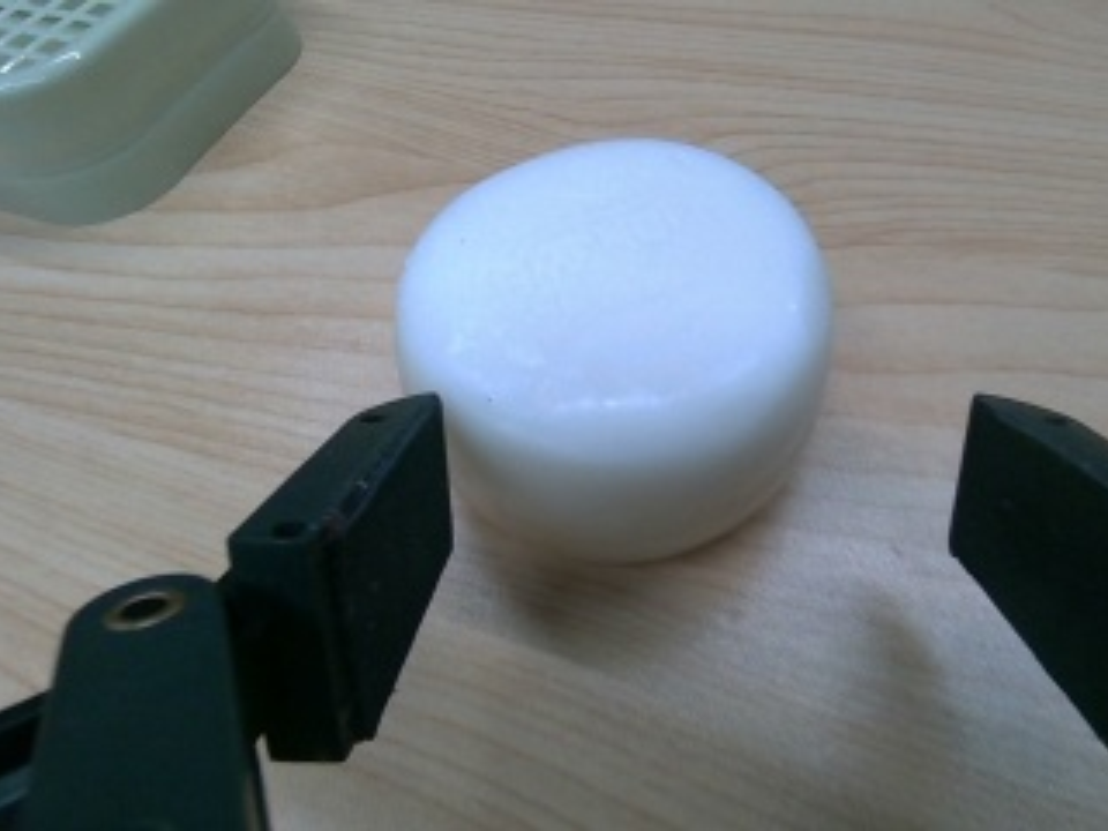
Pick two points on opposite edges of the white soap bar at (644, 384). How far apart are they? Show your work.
Real size ≈ 6.6 cm
Endpoints: (533, 160), (718, 532)
Size in the image = √((718 - 533)² + (532 - 160)²) = 415 px
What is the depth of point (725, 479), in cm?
10.3
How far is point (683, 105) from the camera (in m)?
0.185
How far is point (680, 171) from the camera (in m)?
0.118
